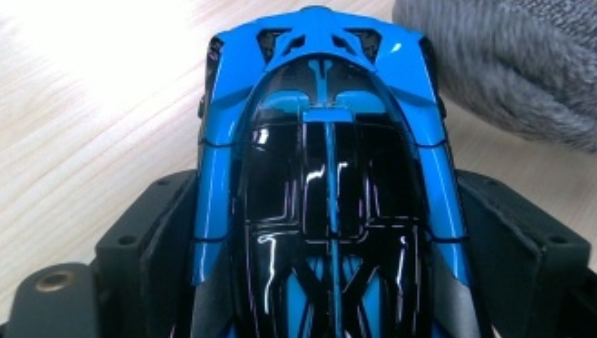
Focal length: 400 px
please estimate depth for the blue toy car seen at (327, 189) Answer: 80 mm.
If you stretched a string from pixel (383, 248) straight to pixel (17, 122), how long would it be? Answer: 228 mm.
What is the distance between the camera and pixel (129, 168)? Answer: 202 mm.
